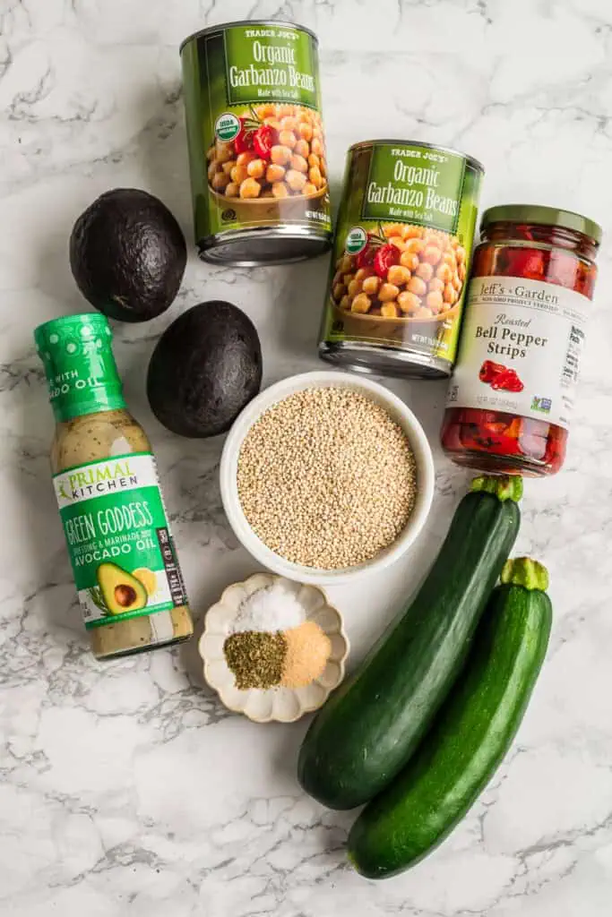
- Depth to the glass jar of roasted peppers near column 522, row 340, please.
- Looks like 674 mm.
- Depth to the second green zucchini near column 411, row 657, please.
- Looks like 689 mm.
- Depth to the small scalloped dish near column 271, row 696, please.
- Looks like 719 mm.
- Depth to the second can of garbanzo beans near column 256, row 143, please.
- Looks like 664 mm.
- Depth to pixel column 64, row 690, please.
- Looks like 728 mm.
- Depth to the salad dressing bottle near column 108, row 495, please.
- Looks like 668 mm.
